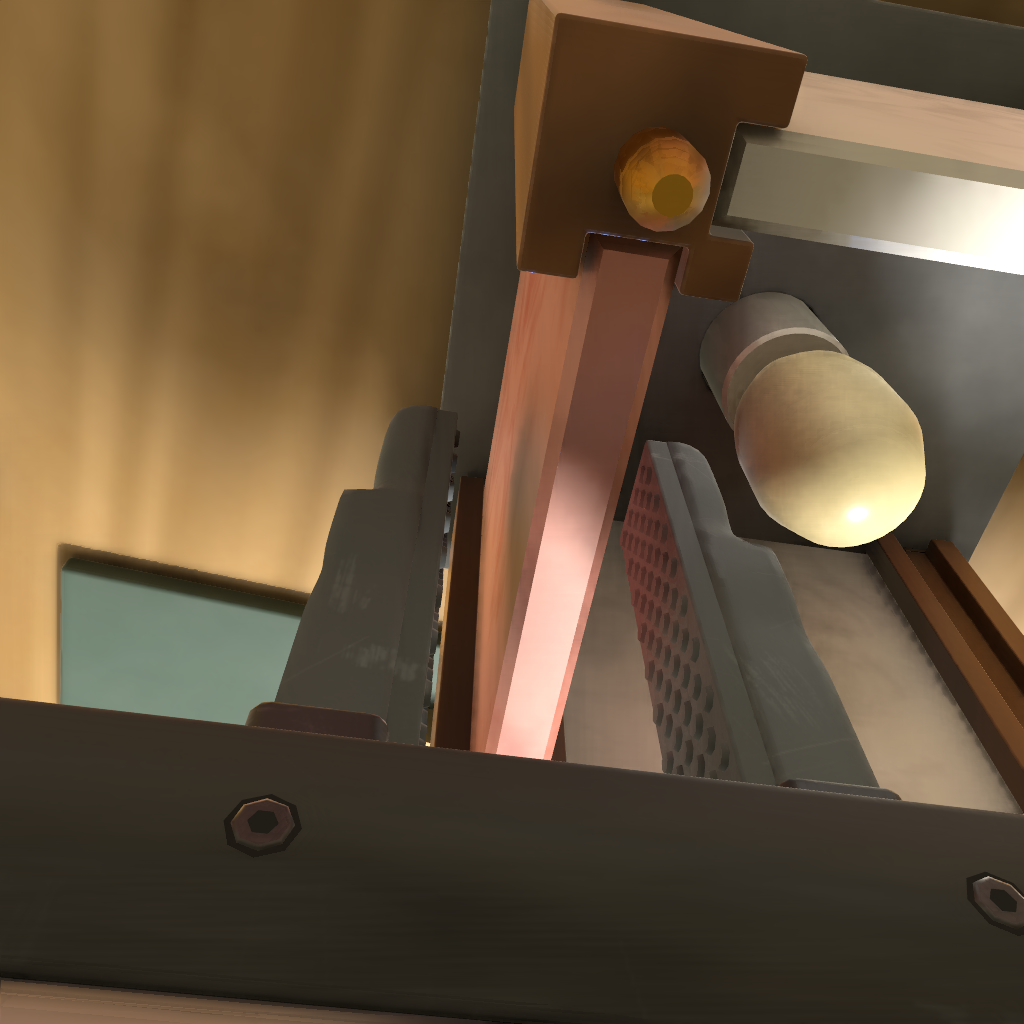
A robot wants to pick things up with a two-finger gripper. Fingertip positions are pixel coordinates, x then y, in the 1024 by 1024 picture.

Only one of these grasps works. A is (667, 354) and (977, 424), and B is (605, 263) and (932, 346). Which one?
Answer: A

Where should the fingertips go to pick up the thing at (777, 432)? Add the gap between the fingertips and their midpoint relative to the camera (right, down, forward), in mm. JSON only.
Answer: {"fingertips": [[695, 492], [937, 345]], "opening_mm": 55, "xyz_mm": [61, -18, 185]}

